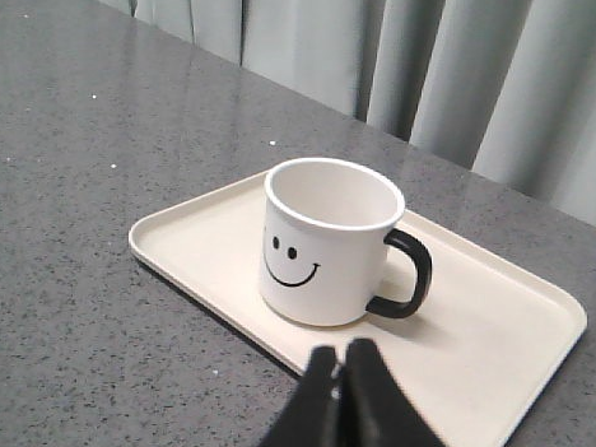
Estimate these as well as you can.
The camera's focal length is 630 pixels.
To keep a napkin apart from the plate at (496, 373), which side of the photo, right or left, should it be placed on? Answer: Left.
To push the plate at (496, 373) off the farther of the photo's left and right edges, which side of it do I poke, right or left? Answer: Right.
